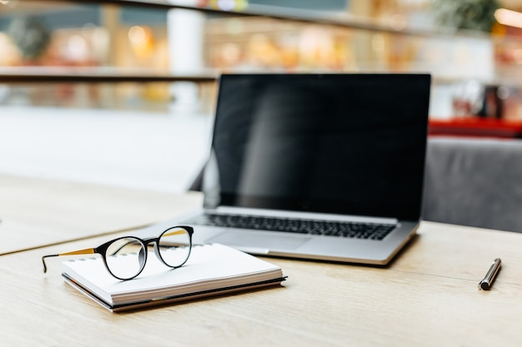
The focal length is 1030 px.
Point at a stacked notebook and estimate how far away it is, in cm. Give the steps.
Location: (173, 282)
Edges: (67, 282), (280, 269)
Apparent size = √((280 - 67)² + (282 - 269)²) = 213 px
Actual size ≈ 22.5 cm
Depth = focal length · actual size / apparent size = 1030 · 22.5 / 213 = 108.8 cm
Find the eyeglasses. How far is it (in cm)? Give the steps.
Location: (137, 252)
Edges: (43, 267), (190, 244)
Apparent size = √((190 - 43)² + (267 - 244)²) = 149 px
Actual size ≈ 16.5 cm
Depth = focal length · actual size / apparent size = 1030 · 16.5 / 149 = 114.1 cm
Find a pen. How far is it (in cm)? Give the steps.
Location: (490, 275)
Edges: (483, 289), (499, 259)
Apparent size = √((499 - 483)² + (289 - 259)²) = 34 px
Actual size ≈ 3.7 cm
Depth = focal length · actual size / apparent size = 1030 · 3.7 / 34 = 112.1 cm
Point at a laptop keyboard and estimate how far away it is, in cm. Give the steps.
Location: (296, 225)
Edges: (188, 220), (393, 229)
Apparent size = √((393 - 188)² + (229 - 220)²) = 205 px
Actual size ≈ 26.9 cm
Depth = focal length · actual size / apparent size = 1030 · 26.9 / 205 = 135.2 cm
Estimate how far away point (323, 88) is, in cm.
147.1
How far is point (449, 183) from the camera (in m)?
1.780
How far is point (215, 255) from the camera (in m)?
1.169
